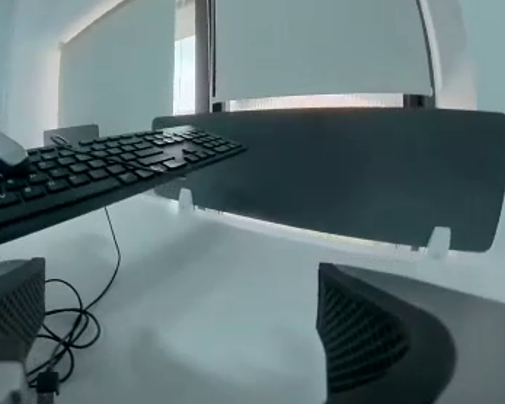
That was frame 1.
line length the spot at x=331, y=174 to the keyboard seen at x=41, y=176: 41.6 cm
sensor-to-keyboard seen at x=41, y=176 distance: 10.7 cm
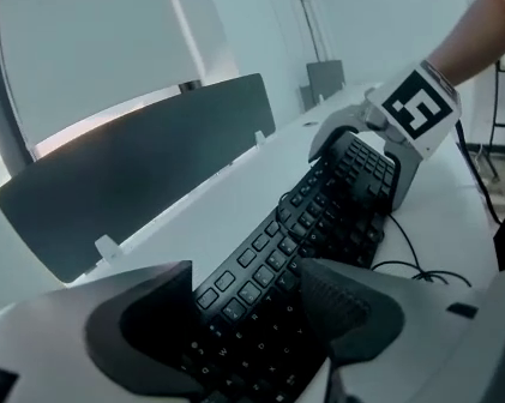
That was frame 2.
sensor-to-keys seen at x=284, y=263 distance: 17.9 cm
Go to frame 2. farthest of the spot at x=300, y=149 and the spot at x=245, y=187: the spot at x=300, y=149
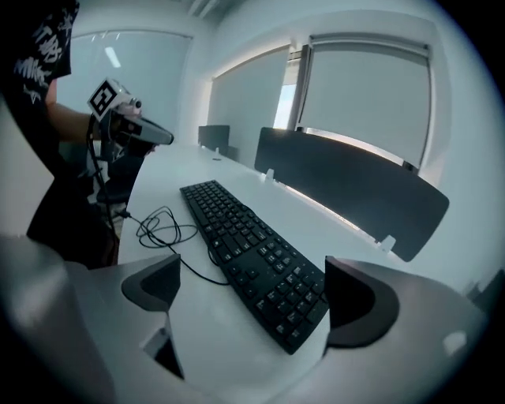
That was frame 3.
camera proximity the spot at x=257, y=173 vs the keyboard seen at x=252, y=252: the keyboard seen at x=252, y=252
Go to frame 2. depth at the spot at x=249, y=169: 48.8 cm
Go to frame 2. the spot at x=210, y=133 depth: 45.5 cm
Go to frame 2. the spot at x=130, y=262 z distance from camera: 31.7 cm
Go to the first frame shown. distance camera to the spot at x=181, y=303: 25.1 cm
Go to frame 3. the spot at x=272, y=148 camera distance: 53.3 cm
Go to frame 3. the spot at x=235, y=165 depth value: 72.0 cm
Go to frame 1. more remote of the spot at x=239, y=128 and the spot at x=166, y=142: the spot at x=239, y=128
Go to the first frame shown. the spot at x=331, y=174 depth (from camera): 40.5 cm
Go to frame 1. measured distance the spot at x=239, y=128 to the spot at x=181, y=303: 34.5 cm
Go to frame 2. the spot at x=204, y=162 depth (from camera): 46.3 cm
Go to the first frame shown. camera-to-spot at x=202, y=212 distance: 54.6 cm
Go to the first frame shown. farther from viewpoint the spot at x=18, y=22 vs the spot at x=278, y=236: the spot at x=18, y=22
